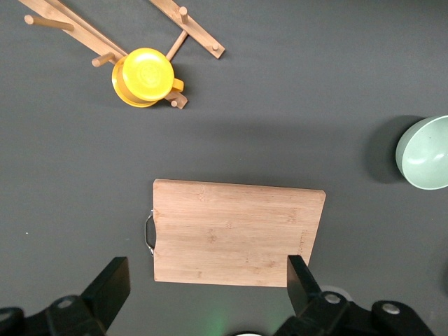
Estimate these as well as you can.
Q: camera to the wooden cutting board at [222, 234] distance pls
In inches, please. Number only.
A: 21.8
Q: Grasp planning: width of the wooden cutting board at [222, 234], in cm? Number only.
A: 32.9
